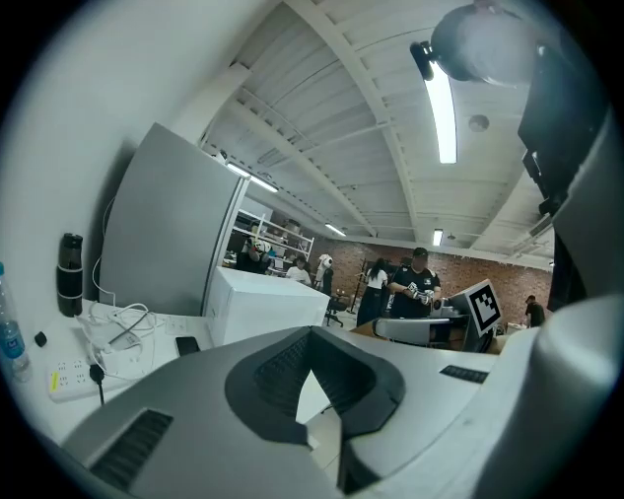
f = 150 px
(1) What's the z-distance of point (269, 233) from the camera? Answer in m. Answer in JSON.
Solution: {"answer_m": 3.945}
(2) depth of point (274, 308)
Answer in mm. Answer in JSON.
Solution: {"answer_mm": 475}
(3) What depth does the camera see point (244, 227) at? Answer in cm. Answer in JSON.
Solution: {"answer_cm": 352.5}
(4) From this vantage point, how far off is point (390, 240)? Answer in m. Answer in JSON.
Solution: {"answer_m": 4.354}
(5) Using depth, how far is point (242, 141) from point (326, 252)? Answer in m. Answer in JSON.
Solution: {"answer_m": 3.835}
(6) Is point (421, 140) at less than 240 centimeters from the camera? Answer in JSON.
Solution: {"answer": true}
